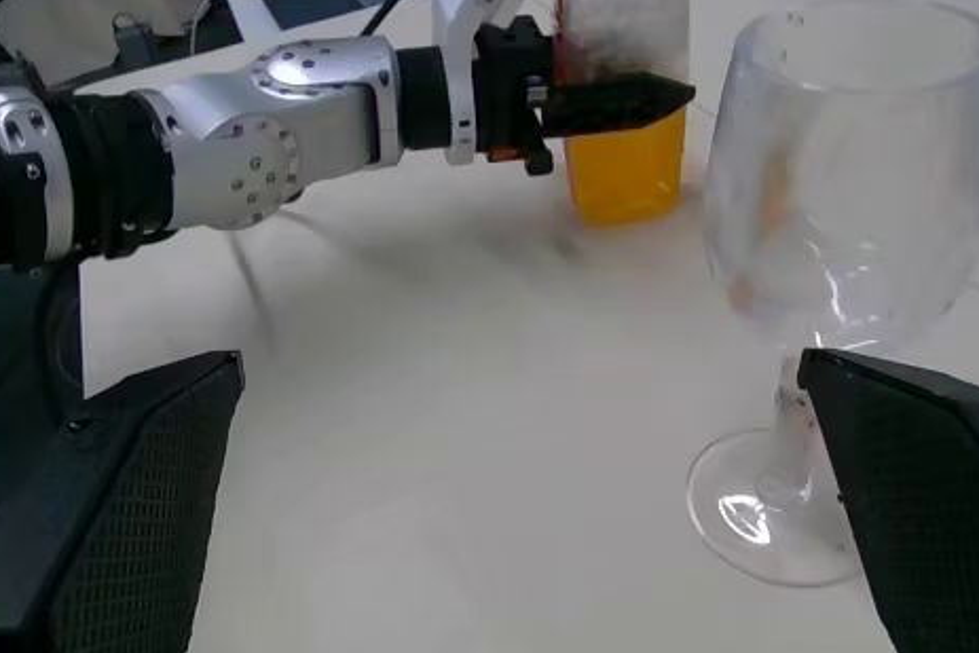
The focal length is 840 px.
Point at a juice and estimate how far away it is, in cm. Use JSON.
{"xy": [629, 165], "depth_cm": 41.1}
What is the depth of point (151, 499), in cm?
7.3
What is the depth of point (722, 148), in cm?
21.1
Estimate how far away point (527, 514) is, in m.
0.310
